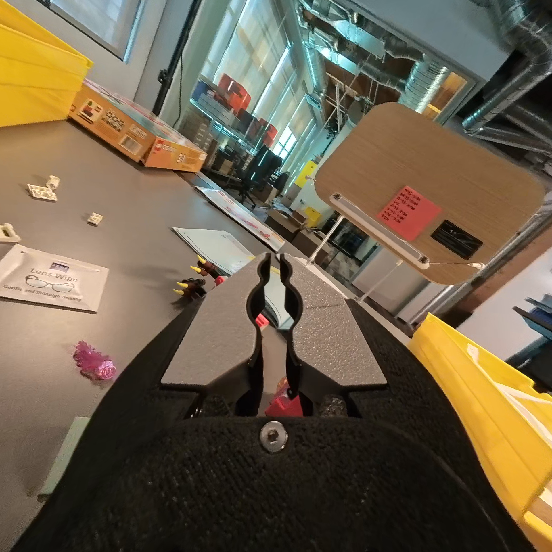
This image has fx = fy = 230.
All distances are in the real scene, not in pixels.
The segment joining the point at (362, 272) and the point at (522, 180) has a length of 3.761 meters.
The estimated depth of the point at (522, 180) from the camera is 0.386 meters.
The distance from the point at (169, 303) to the point at (430, 371) is 0.374 meters.
From the point at (142, 184) to the point at (430, 3) it is 3.219 meters.
From where the picture was taken, the point at (428, 379) is about 0.066 meters away.
The camera is separated from the point at (169, 303) by 0.206 meters.
